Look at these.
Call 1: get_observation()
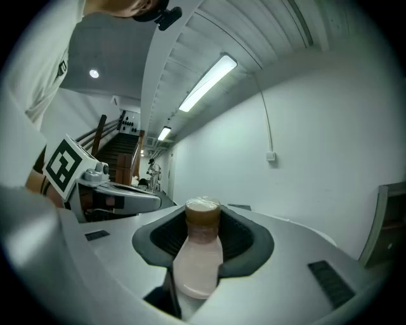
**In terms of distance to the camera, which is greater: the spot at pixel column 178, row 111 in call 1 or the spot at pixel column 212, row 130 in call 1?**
The spot at pixel column 178, row 111 in call 1

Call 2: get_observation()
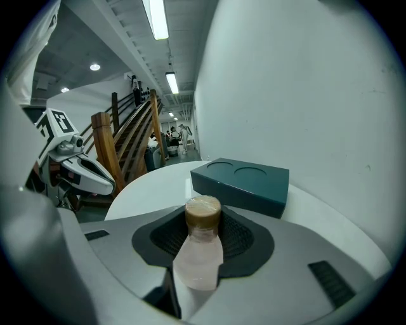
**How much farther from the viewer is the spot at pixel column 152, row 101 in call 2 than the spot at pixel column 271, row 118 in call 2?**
222 centimeters

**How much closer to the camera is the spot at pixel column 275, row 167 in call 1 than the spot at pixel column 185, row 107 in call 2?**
341 centimeters

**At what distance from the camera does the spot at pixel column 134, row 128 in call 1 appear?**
436 centimeters

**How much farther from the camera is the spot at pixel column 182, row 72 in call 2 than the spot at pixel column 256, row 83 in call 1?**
111 centimeters

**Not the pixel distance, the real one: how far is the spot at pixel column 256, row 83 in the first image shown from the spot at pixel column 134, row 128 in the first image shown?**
558 centimeters

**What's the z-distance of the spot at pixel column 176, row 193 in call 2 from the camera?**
31 centimeters

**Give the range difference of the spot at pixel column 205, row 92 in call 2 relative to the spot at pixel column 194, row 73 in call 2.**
-91 centimeters

